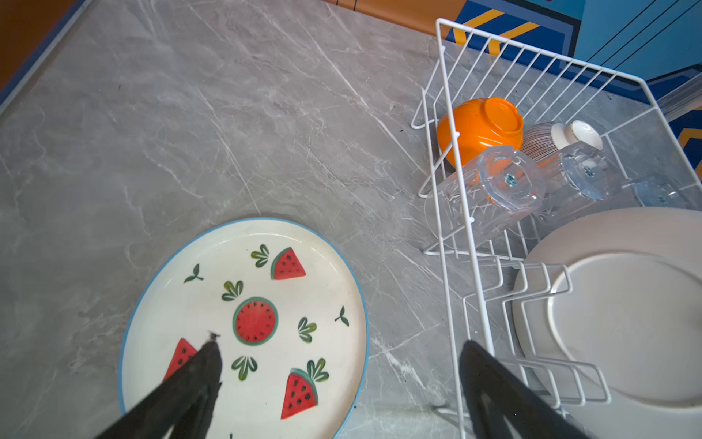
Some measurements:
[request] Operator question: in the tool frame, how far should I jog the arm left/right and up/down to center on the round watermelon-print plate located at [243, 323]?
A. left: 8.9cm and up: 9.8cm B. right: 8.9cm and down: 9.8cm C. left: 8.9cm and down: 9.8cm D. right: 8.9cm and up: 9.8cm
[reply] C
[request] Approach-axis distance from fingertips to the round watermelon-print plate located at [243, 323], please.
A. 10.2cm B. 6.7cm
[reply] A
